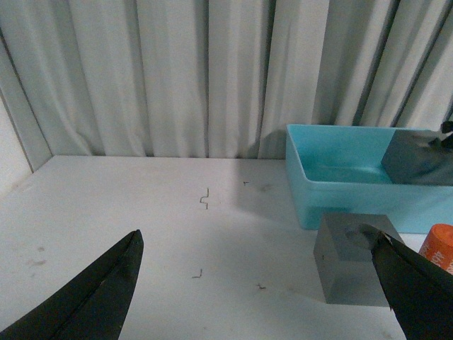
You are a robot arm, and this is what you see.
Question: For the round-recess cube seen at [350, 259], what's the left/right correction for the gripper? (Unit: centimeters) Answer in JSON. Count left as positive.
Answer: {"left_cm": -13.4}

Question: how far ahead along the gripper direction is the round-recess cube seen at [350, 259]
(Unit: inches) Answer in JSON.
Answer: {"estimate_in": 6.0}

